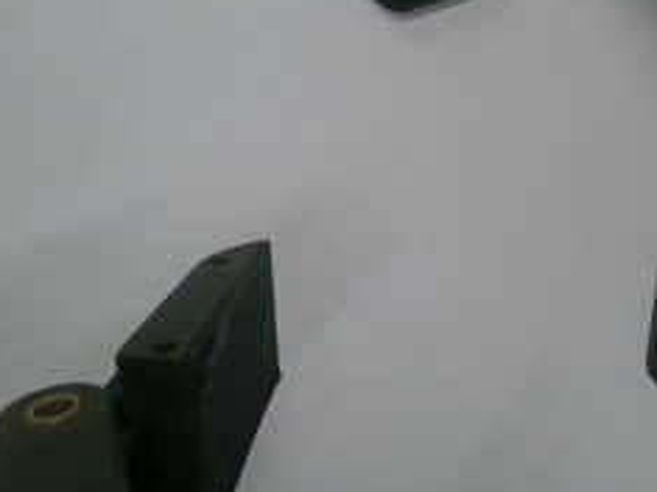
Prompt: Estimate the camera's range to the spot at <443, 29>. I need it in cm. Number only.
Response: 23.2

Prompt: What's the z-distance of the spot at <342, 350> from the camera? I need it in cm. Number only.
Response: 16.0

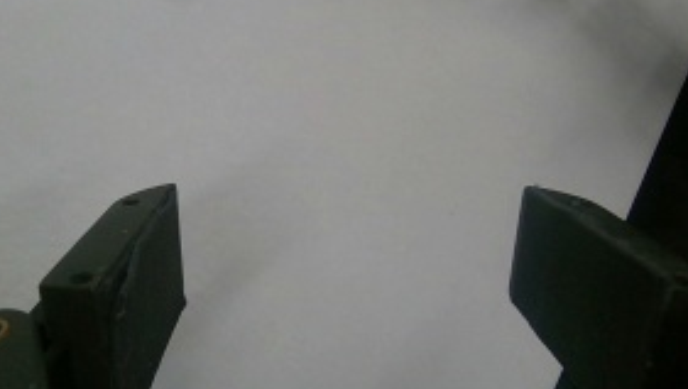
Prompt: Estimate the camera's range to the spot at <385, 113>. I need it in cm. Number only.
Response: 21.9

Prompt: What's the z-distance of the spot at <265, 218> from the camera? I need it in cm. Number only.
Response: 16.8

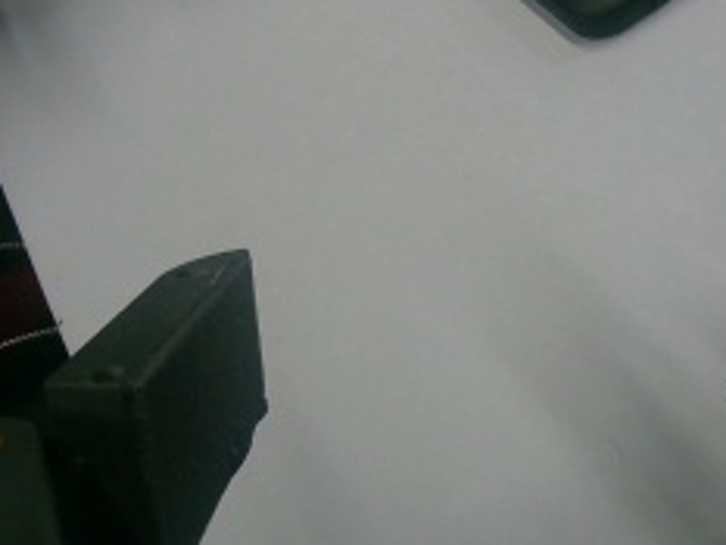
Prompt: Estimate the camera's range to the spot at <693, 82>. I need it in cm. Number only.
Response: 17.2

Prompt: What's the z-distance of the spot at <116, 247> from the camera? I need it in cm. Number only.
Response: 23.9

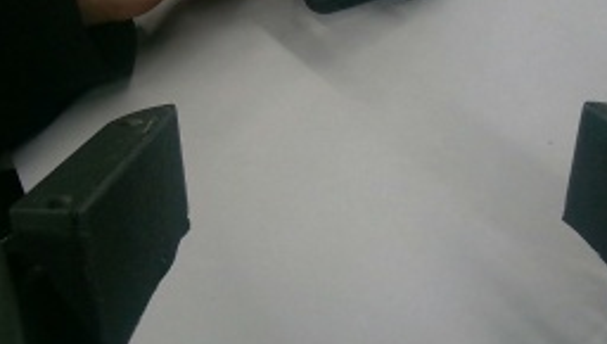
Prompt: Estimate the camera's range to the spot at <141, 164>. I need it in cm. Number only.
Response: 8.4

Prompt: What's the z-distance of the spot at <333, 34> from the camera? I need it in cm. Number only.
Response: 25.3

